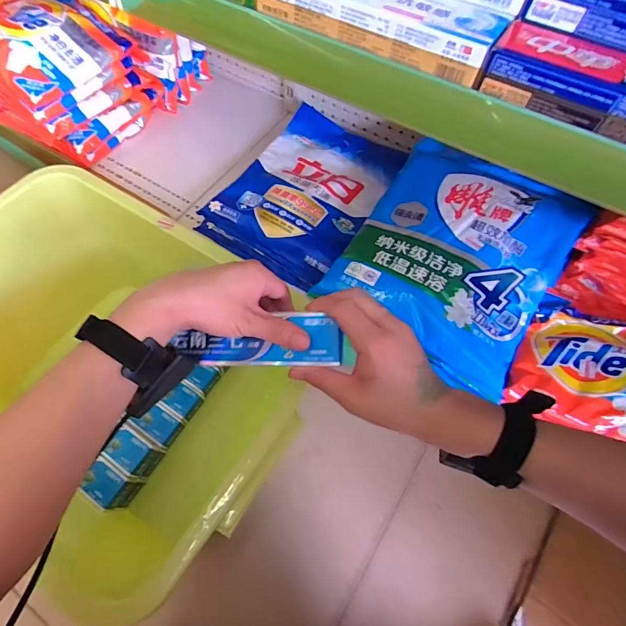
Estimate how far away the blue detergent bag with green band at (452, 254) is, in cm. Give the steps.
Endpoints: (546, 184), (443, 380)
True size ~ 30.5 cm
Size in the image = sqrt((546 - 443)**2 + (380 - 184)**2) = 221 px
Focal length ~ 390 px
Distance from the camera = focal length * true size / size in the image = 390 * 30.5 / 221 = 53.8 cm
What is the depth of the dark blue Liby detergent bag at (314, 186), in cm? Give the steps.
Endpoints: (334, 122), (240, 258)
True size ~ 28.5 cm
Size in the image = sqrt((334 - 240)**2 + (258 - 122)**2) = 165 px
Distance from the camera = focal length * true size / size in the image = 390 * 28.5 / 165 = 67.4 cm
